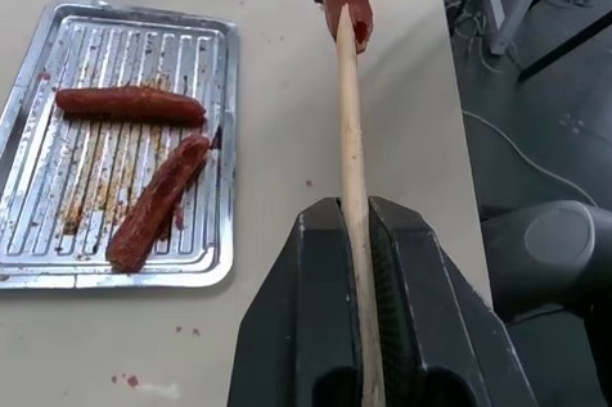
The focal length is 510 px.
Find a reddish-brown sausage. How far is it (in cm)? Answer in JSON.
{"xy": [129, 247], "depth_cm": 24.9}
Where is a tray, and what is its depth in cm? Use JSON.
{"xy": [61, 180], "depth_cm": 28.0}
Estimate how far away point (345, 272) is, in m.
0.070
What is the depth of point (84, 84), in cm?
32.5
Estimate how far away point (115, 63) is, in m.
0.341
